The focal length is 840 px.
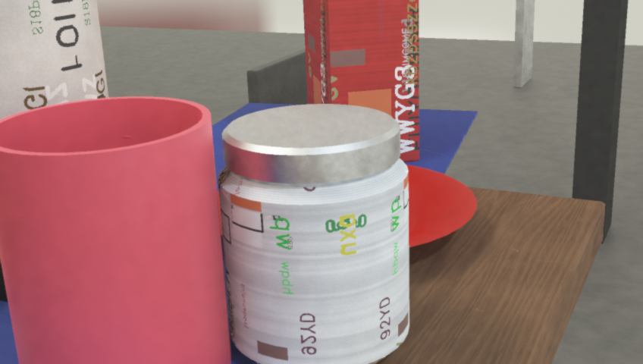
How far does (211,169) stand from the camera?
0.316m

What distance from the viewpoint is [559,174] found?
2.602m

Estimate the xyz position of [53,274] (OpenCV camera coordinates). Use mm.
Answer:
(-93, 32, 291)

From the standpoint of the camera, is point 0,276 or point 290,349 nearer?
point 290,349

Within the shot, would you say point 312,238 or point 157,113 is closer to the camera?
point 312,238

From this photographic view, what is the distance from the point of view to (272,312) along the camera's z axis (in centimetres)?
32.5

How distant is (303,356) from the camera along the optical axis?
327 millimetres

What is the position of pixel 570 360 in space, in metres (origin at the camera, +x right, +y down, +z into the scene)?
(0.467, 0.335, 1.582)

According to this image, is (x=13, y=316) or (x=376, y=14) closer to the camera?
(x=13, y=316)

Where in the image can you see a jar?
[315, 234]

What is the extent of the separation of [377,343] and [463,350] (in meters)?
0.045

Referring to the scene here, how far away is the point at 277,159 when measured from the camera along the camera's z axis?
12.05 inches

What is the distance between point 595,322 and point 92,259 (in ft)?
5.195

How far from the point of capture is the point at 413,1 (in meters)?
0.562

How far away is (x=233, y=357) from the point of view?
353mm

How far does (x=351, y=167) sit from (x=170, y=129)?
0.285 feet

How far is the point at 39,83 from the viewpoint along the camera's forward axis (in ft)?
1.242

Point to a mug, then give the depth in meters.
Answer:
(113,233), 0.287 meters

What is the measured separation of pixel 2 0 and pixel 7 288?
130 mm
